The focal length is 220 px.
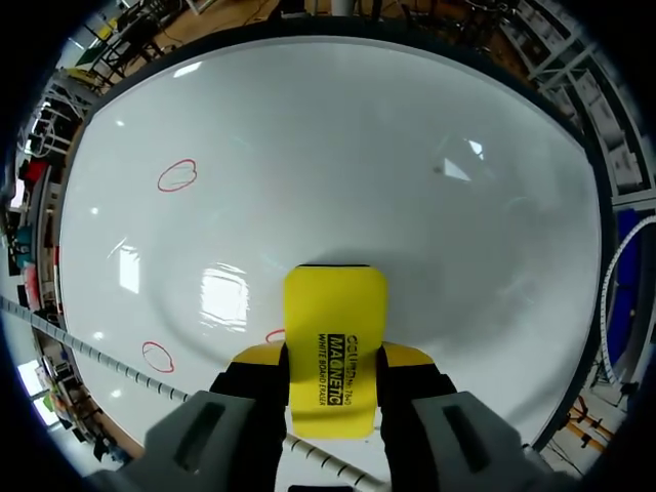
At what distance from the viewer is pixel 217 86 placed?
128 millimetres

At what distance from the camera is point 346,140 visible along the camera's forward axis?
0.125 metres

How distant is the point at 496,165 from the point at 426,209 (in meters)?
0.079

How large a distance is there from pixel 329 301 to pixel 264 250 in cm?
5.6

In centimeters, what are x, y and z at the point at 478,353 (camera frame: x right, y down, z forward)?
(10.8, 7.6, 12.1)

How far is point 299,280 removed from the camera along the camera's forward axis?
94 mm

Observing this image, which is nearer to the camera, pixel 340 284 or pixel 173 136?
pixel 340 284

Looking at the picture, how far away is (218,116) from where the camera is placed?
12.8 cm

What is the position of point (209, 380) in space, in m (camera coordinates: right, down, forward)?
(-0.097, 0.102, 0.126)

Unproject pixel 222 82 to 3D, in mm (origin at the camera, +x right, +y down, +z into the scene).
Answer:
(-98, -149, 128)

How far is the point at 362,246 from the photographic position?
0.408ft

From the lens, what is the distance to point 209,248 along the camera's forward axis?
5.00 inches

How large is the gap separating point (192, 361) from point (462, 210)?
22.7 cm

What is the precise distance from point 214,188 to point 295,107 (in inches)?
3.14

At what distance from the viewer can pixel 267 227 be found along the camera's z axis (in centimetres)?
12.6

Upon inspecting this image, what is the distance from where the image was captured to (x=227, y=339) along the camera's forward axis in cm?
12.6

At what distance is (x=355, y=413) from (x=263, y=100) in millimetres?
209

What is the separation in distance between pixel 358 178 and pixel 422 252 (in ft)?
0.195

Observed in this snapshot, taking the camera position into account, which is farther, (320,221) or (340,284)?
(320,221)

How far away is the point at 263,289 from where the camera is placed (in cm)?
12.6

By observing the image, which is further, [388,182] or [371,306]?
[388,182]
